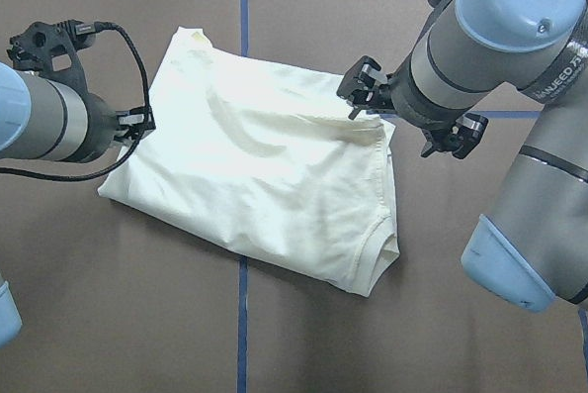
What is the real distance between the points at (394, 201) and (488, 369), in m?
0.224
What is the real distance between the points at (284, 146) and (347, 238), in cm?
13.9
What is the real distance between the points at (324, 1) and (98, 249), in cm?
46.2
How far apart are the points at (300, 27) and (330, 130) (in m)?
0.175
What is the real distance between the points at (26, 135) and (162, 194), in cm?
28.0
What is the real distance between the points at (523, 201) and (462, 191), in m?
0.352
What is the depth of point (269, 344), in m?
0.792
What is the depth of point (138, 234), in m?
0.844
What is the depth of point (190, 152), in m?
0.855
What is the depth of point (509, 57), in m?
0.500
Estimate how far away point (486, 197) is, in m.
0.861
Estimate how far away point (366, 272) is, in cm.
79.6
